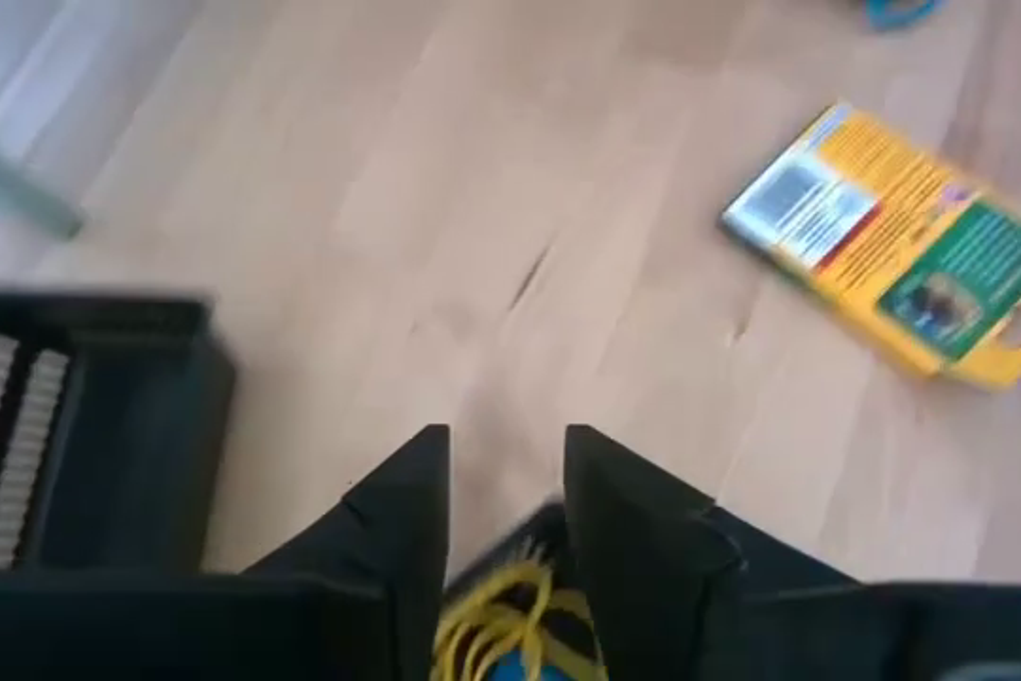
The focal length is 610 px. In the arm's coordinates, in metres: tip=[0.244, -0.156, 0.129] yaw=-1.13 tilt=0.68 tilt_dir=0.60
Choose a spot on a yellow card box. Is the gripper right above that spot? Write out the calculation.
Yellow card box: pixel (899, 237)
Where the gripper would land: (519, 506)
Offset right in the picture: about 0.151 m
Offset up in the picture: about 0.098 m
Picture right, in the arm's axes = (cos(yaw), sin(yaw)) = (cos(-1.13), sin(-1.13)) = (0.427, -0.904)
Picture up, in the arm's axes = (-sin(yaw), cos(yaw)) = (0.904, 0.427)
Move = offset right * picture right + offset up * picture up = 0.151 * (0.427, -0.904) + 0.098 * (0.904, 0.427) = (0.153, -0.095) m
Goal = tip + move = (0.244, -0.156) + (0.153, -0.095) = (0.397, -0.251) m
Length of the move = sqrt(0.153^2 + (-0.095)^2) = 0.180 m
Lined up (within 0.02 m)? 0.180 >= 0.02, so no
